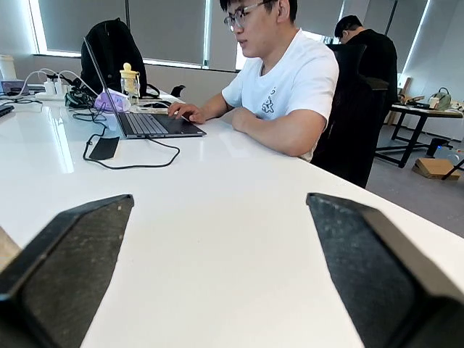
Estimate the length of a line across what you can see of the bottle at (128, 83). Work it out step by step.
Actual size ≈ 8.6 cm
Edge pixels: (121, 84), (139, 82)
Size in the image = √((139 - 121)² + (84 - 82)²) = 18 px
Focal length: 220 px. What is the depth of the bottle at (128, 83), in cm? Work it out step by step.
Depth = focal length · actual size / size in the image = 220 · 8.6 / 18 = 105.1 cm
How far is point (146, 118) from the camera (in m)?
0.799
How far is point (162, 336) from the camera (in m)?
0.173
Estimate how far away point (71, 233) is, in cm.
6.3
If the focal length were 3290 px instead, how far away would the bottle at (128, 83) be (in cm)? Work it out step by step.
Depth = focal length · actual size / size in the image = 3290 · 8.6 / 18 = 1571.9 cm
